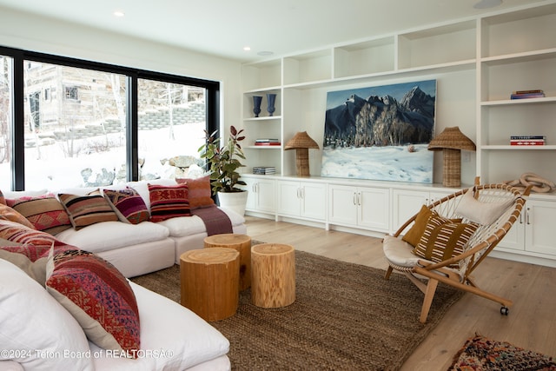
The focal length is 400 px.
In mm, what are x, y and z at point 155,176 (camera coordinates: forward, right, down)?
(5570, -1718, -122)

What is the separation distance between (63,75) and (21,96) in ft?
1.86

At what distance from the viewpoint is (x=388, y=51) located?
205 inches

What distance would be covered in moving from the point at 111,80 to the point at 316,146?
2868 mm

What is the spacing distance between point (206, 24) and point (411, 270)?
3.44 metres

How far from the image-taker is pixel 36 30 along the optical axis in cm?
417

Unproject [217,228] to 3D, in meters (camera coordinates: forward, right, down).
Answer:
(4.02, -0.61, 0.44)

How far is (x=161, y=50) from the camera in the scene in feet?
17.4

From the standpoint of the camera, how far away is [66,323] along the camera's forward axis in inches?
45.6

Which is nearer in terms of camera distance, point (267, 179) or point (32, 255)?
point (32, 255)

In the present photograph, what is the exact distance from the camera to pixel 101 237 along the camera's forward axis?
3219 millimetres

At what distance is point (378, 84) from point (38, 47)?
4.03 m

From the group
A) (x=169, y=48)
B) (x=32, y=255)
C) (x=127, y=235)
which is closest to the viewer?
(x=32, y=255)

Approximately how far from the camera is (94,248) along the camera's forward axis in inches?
124

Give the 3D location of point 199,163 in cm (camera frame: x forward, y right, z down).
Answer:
(619, -123, -34)

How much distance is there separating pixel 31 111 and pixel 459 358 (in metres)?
4.58

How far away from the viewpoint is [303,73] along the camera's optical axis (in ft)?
20.5

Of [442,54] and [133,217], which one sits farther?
[442,54]

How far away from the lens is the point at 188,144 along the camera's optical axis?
19.8 ft

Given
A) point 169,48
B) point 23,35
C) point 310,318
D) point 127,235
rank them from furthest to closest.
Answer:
point 169,48, point 23,35, point 127,235, point 310,318

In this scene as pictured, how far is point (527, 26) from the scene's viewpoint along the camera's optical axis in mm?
4203

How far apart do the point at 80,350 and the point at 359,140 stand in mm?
4773

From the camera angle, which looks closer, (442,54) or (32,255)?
(32,255)
